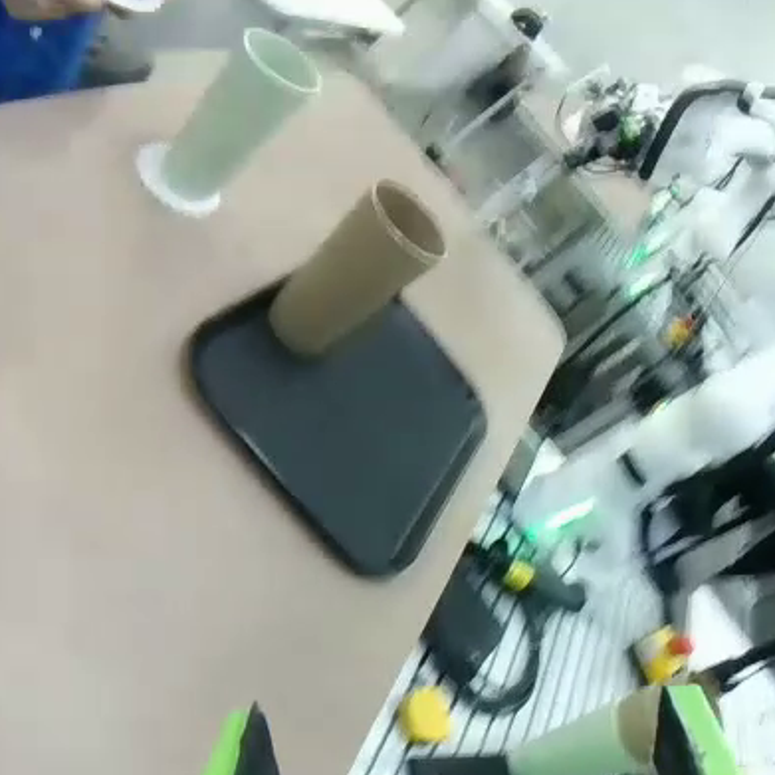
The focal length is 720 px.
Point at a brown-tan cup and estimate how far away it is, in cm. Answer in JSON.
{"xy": [387, 240], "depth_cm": 53.2}
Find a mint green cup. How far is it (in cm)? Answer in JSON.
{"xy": [268, 78], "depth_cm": 50.9}
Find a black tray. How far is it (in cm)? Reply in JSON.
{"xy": [365, 433], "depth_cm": 64.8}
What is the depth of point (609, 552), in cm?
112.0
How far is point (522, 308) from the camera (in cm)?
109.3
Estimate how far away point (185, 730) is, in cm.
38.2
